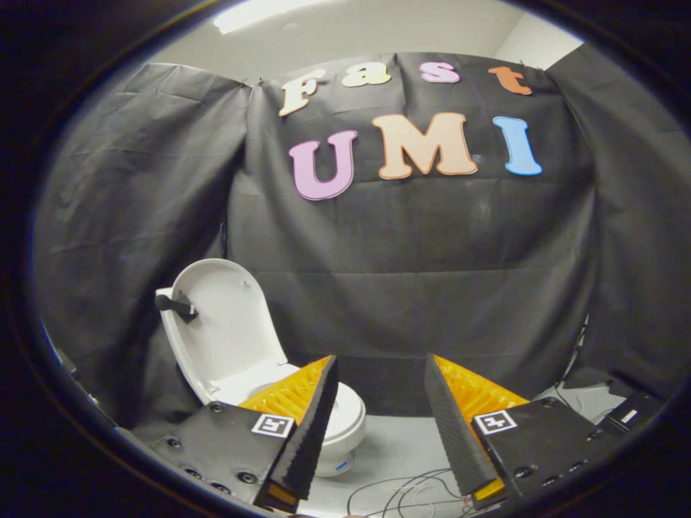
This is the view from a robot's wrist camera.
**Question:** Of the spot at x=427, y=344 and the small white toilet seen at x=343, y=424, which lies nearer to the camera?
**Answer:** the small white toilet seen at x=343, y=424

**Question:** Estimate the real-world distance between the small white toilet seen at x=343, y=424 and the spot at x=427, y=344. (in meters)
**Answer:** 0.509 m

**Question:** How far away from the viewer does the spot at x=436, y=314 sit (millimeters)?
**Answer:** 753 mm

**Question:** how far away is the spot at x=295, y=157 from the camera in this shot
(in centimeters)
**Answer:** 89.4 cm

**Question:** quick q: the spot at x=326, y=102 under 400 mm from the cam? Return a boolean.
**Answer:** false

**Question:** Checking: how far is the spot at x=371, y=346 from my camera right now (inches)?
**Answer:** 32.8 in

